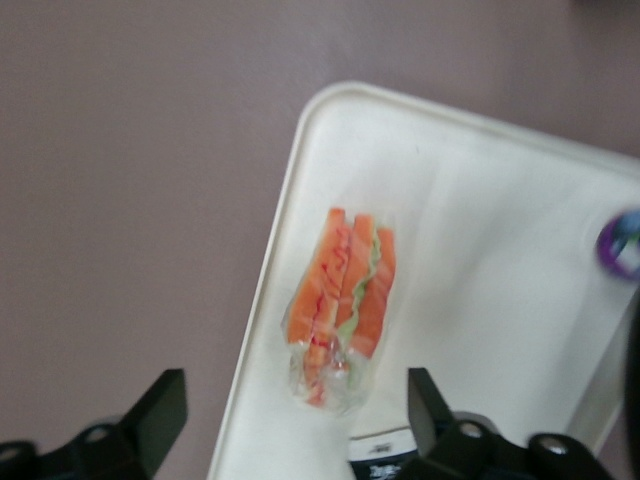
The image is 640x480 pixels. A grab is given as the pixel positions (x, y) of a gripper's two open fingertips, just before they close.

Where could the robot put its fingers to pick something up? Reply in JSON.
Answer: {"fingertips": [[275, 306], [396, 331]]}

